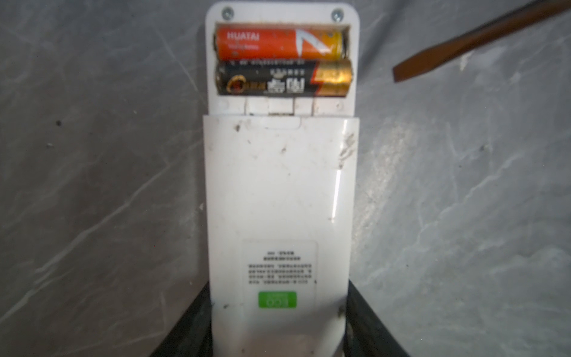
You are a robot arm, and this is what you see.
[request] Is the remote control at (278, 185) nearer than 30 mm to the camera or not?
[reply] no
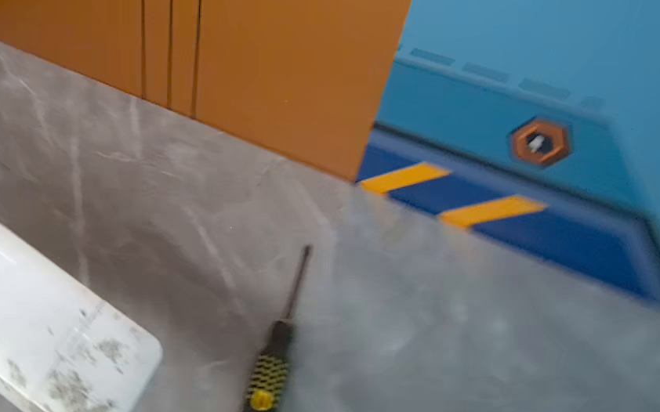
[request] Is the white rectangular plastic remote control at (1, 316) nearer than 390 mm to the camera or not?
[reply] yes
